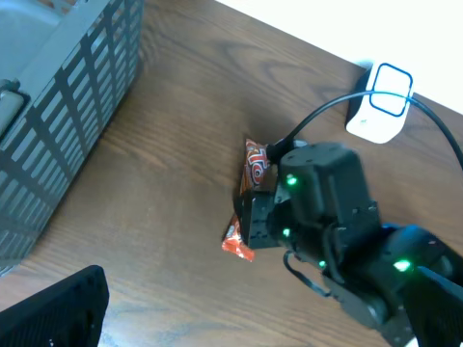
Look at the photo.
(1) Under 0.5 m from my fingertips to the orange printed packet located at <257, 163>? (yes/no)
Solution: yes
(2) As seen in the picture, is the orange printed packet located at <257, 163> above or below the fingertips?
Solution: above
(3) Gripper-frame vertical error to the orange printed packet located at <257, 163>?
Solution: 0.123 m down
